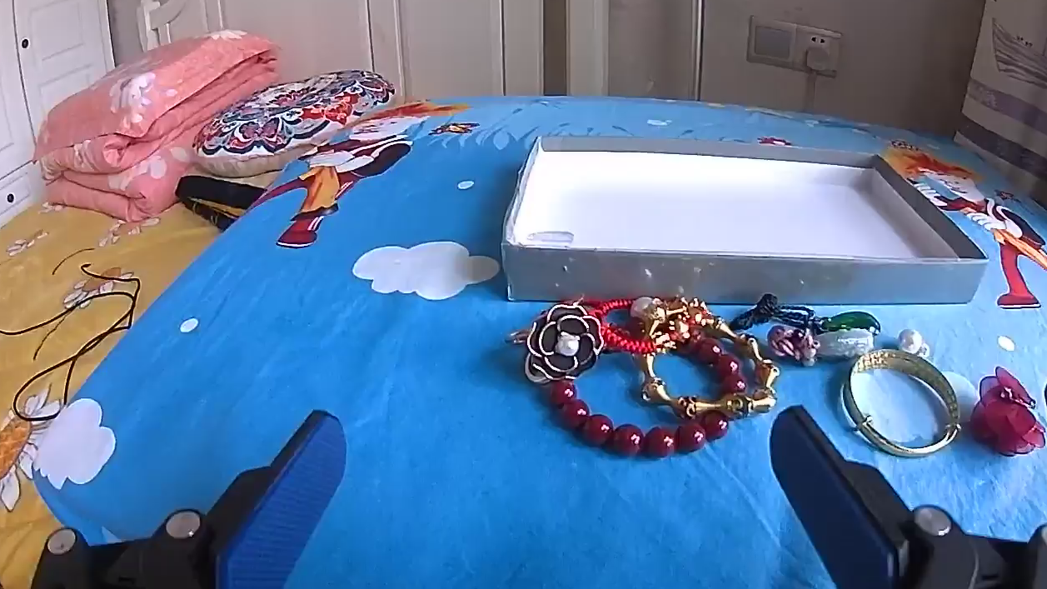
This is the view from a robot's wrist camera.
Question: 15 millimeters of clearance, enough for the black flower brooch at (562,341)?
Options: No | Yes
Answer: No

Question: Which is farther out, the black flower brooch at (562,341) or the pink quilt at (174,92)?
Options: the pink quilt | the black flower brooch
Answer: the pink quilt

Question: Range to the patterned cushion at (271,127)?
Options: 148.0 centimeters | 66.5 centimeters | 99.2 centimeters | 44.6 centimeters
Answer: 66.5 centimeters

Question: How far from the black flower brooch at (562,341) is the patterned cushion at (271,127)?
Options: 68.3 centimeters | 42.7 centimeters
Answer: 68.3 centimeters

